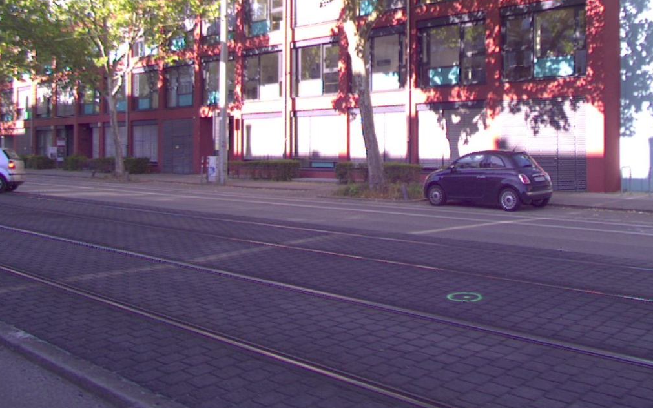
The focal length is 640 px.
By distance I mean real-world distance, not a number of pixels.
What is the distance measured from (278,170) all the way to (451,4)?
10.2m

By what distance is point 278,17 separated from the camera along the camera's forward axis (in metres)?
33.4

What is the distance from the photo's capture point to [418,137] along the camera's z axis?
983 inches

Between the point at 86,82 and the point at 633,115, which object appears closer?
the point at 633,115

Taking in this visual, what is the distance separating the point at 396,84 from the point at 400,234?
1585cm

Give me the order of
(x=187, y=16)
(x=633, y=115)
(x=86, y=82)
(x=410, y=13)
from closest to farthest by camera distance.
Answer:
(x=633, y=115), (x=410, y=13), (x=187, y=16), (x=86, y=82)

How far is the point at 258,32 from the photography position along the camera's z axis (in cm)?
3190

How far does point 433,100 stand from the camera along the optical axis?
24.1m

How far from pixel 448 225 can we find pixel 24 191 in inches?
628

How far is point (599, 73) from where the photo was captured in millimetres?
19407

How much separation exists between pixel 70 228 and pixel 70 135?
130 ft

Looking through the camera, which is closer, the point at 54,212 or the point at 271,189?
the point at 54,212

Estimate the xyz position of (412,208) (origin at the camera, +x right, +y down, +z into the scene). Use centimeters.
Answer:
(235, 12, 1751)

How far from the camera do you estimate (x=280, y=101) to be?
99.9 feet

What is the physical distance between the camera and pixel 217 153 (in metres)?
32.2

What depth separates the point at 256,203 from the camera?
787 inches

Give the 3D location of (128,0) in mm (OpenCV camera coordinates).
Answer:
(-9021, -8992, 29378)

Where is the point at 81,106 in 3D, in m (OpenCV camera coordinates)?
(-17.08, -6.71, 46.16)

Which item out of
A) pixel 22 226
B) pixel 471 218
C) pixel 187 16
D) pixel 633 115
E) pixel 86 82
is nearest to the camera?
pixel 22 226

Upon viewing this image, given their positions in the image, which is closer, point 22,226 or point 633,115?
point 22,226

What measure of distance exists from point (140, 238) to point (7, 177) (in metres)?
13.2

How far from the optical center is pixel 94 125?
44242 mm

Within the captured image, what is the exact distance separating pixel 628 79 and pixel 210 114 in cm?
2162
